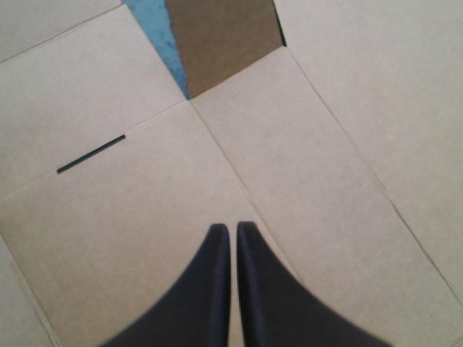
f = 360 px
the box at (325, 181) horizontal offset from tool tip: 3.3 in to the right
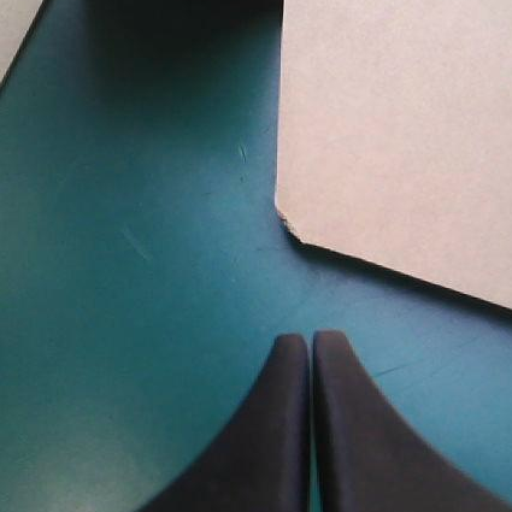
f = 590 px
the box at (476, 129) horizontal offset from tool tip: 2.6 in to the right
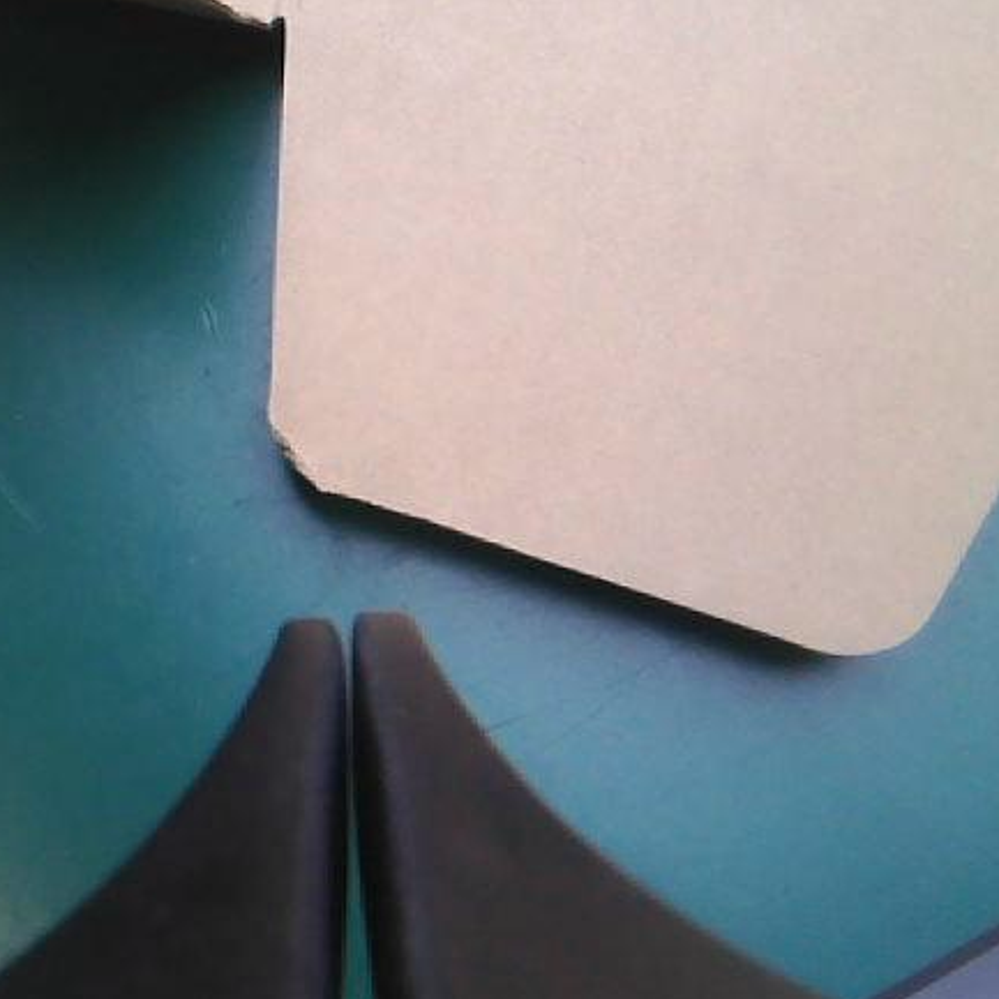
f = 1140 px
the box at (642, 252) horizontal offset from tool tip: 2.5 in to the right
